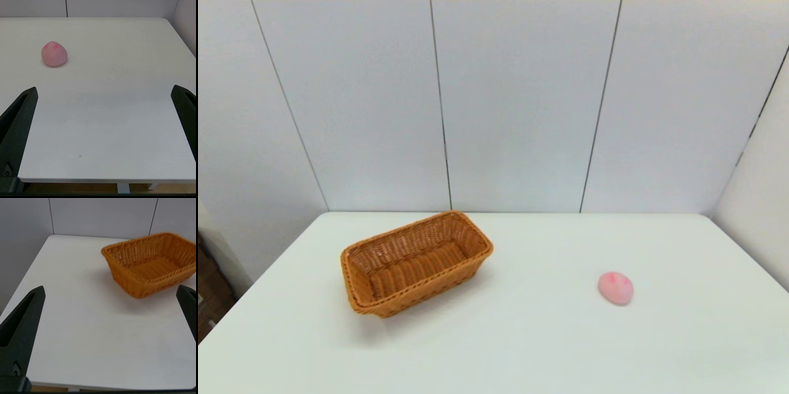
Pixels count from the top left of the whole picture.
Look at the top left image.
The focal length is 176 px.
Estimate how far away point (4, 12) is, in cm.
65.4
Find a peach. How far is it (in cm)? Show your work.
Position in the image: (54, 54)
Edges: (48, 42), (59, 66)
Size in the image = sqrt((59 - 48)**2 + (66 - 42)**2) = 26 px
Physical size ~ 6.3 cm
Distance = focal length * physical size / size in the image = 176 * 6.3 / 26 = 42.6 cm
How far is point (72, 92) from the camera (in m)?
0.372
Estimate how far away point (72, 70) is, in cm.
42.6
